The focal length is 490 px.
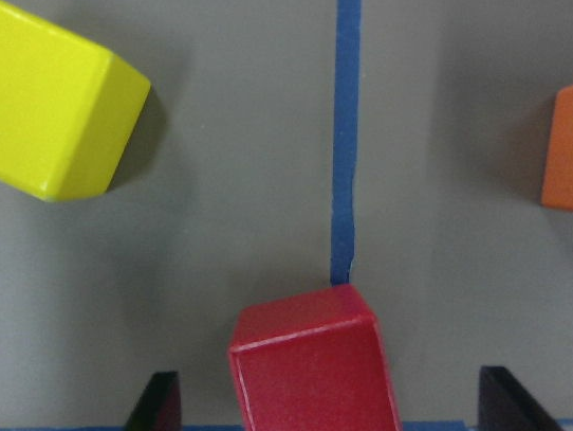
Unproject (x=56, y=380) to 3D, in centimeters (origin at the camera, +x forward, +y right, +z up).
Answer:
(20.5, -9.5, -6.8)

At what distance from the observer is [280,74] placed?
0.642ft

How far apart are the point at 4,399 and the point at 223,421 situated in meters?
0.091

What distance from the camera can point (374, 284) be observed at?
0.205 metres

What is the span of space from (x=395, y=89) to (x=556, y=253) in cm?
9.7

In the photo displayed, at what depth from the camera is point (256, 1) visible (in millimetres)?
193

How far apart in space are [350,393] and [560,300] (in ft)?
0.364

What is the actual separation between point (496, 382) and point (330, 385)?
0.162 ft

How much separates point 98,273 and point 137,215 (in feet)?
0.095

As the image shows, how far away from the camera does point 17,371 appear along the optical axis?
0.669 ft

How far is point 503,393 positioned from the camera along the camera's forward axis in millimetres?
129

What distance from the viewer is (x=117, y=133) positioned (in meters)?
0.178

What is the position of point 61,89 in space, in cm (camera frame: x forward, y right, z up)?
(14.6, -6.7, 3.8)

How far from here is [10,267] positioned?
200 millimetres

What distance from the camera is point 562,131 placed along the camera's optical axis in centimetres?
19.0

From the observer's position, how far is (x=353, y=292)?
7.43 inches

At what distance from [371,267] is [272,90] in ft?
0.273

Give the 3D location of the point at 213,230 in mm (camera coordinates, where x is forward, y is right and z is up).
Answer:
(201, -30, -6)
